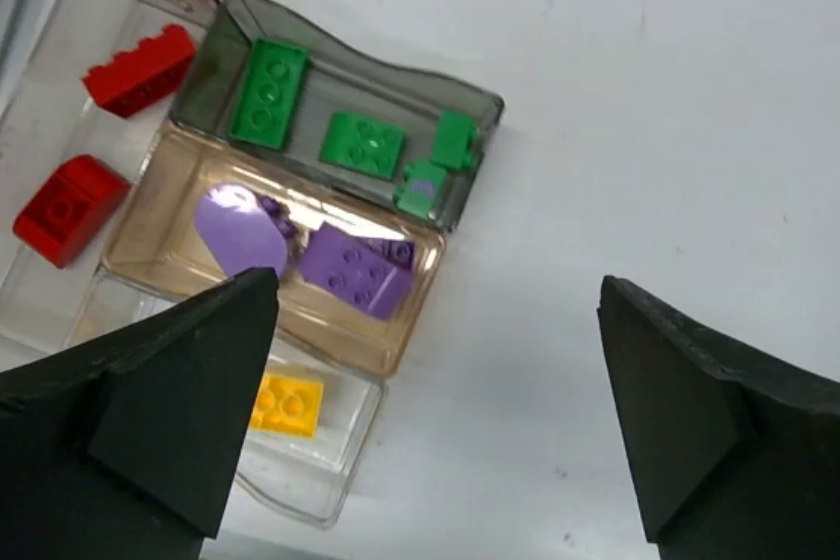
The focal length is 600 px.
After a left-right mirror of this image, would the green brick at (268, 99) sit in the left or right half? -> Right.
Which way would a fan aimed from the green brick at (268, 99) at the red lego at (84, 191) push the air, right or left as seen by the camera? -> Left.
